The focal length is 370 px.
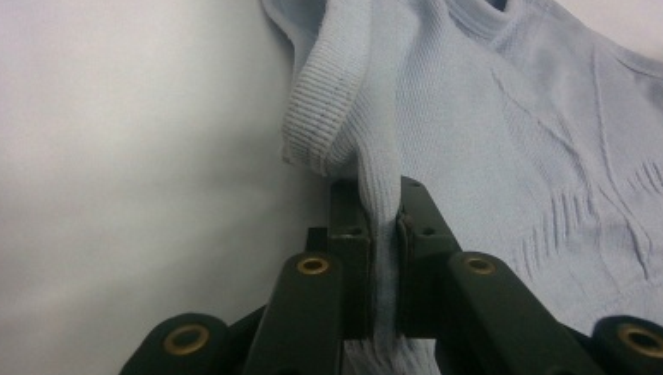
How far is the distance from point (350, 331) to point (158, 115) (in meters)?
0.105

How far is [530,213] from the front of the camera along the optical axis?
0.193m

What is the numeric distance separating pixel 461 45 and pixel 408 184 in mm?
140

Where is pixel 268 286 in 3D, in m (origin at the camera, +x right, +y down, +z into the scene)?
(-0.021, 0.033, 0.124)

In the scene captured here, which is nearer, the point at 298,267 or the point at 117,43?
the point at 298,267

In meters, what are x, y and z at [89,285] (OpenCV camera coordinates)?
(-0.070, 0.028, 0.107)

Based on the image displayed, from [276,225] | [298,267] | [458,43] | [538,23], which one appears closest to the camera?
[298,267]

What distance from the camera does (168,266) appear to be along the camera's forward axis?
0.116m

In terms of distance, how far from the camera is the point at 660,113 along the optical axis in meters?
0.271

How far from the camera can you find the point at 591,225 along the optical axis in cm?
20.6

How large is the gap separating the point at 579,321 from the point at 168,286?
191 mm

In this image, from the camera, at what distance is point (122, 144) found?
12.8 cm

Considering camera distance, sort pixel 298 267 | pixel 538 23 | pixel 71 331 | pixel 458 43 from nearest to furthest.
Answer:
pixel 298 267
pixel 71 331
pixel 458 43
pixel 538 23

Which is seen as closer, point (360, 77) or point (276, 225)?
point (360, 77)

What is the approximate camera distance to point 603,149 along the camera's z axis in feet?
0.775

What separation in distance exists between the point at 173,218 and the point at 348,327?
7.3 centimetres

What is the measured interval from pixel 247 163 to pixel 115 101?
5.1 cm

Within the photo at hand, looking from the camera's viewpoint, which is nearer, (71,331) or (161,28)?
(71,331)

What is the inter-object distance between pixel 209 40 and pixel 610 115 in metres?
0.263

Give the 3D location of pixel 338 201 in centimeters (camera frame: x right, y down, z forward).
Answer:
(0.2, 0.4, 9.6)

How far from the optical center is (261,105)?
0.154 m

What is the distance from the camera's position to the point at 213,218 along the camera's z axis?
127 mm

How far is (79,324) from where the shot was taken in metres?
0.102
